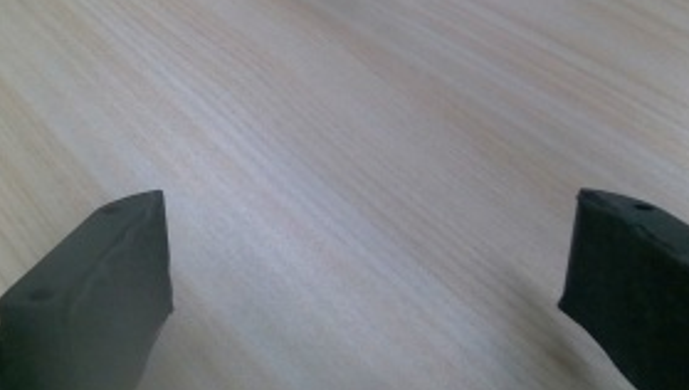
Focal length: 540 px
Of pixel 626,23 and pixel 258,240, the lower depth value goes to pixel 258,240.
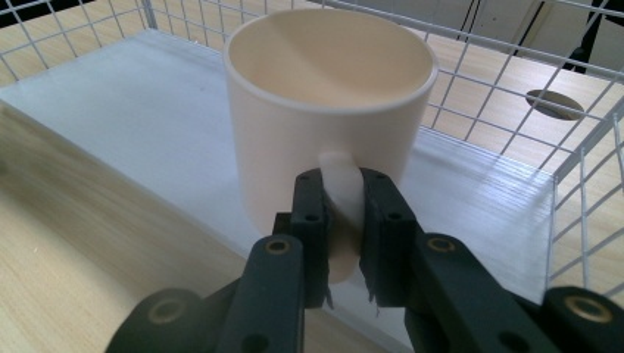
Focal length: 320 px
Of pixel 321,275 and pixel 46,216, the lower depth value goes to pixel 321,275.
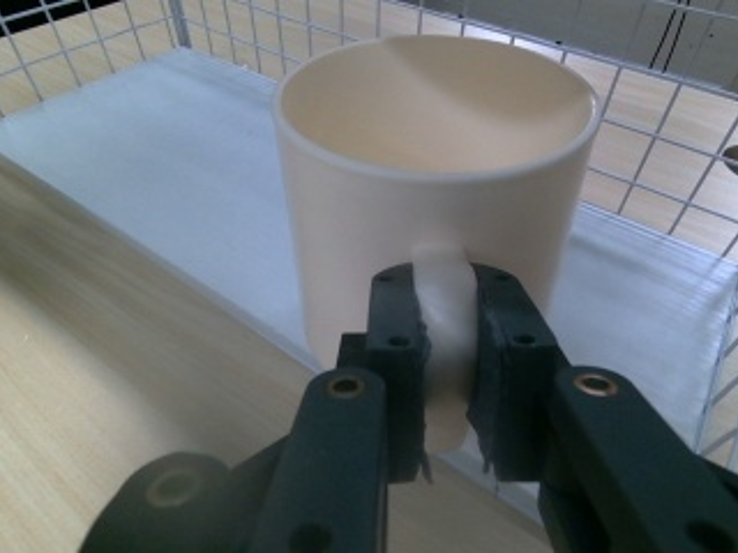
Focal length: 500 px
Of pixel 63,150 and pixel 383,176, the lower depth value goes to pixel 383,176.
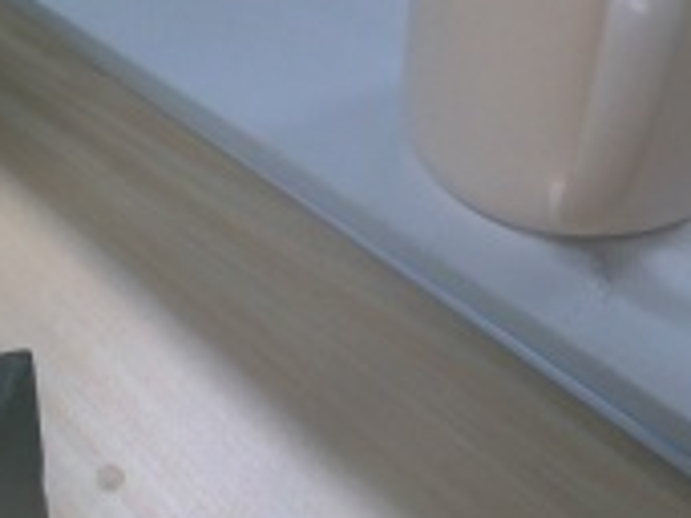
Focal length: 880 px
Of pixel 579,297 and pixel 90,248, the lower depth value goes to pixel 579,297.
